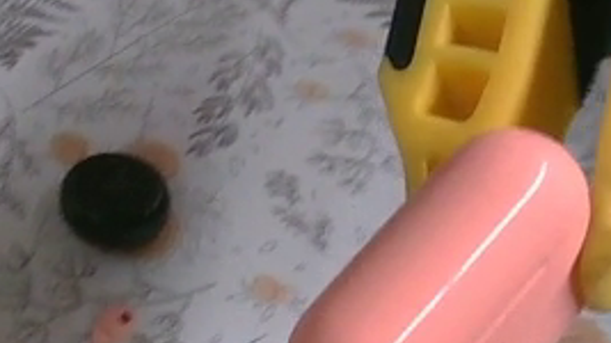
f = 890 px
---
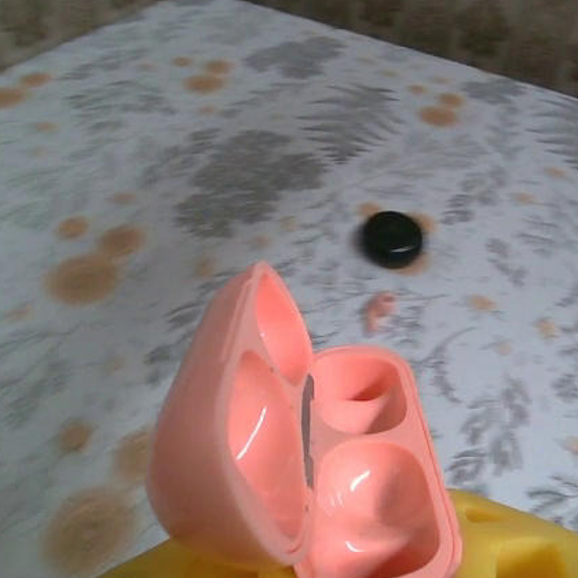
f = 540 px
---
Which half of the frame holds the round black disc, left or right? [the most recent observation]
right
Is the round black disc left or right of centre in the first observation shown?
left
